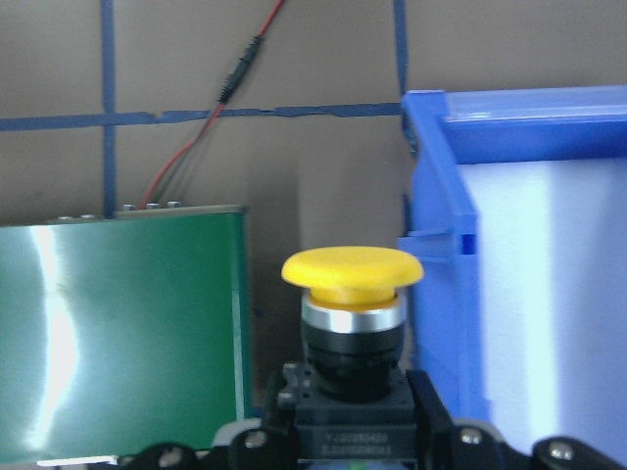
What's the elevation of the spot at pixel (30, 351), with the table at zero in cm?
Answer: The spot at pixel (30, 351) is 7.0 cm above the table.
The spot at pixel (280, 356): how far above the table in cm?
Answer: Relative to the table, the height of the spot at pixel (280, 356) is 0.0 cm.
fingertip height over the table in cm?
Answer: The tool tip's height over the table is 20.4 cm.
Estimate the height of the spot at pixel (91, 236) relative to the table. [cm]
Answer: Relative to the table, the height of the spot at pixel (91, 236) is 7.1 cm.
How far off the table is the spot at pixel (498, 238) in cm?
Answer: Measured up from the table, the spot at pixel (498, 238) is at 2.6 cm.
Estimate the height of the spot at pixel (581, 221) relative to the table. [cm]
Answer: Relative to the table, the height of the spot at pixel (581, 221) is 2.6 cm.
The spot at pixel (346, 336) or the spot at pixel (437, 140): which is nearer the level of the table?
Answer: The one that's lower is the spot at pixel (437, 140).
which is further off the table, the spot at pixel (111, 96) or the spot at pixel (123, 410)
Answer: Of the spot at pixel (111, 96) and the spot at pixel (123, 410), the spot at pixel (123, 410) is higher.
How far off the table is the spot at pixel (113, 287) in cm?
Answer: Relative to the table, the height of the spot at pixel (113, 287) is 7.0 cm.
